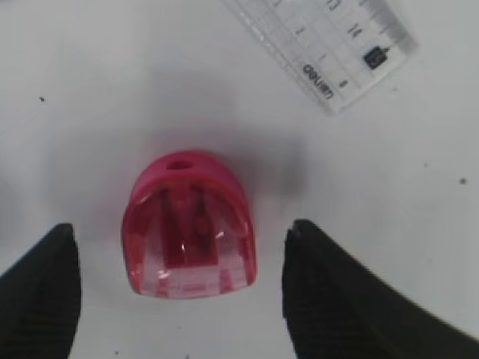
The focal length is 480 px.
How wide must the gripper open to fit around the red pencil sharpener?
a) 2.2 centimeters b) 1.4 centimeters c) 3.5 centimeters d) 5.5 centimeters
c)
